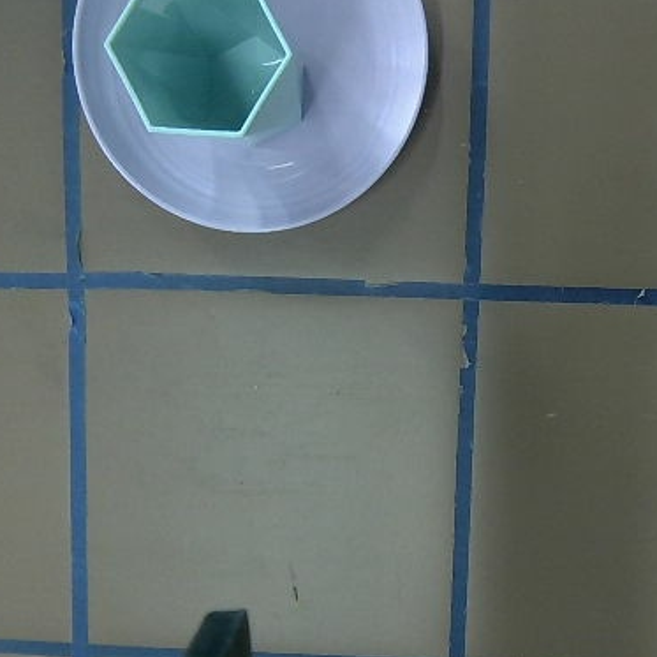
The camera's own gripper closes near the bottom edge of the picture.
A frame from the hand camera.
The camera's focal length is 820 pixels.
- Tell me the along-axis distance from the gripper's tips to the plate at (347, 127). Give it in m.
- Roughly 0.34 metres ahead of the tips.
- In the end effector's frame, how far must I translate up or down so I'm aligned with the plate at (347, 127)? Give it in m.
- Shift 0.14 metres up.
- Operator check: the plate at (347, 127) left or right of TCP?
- Left, I think.
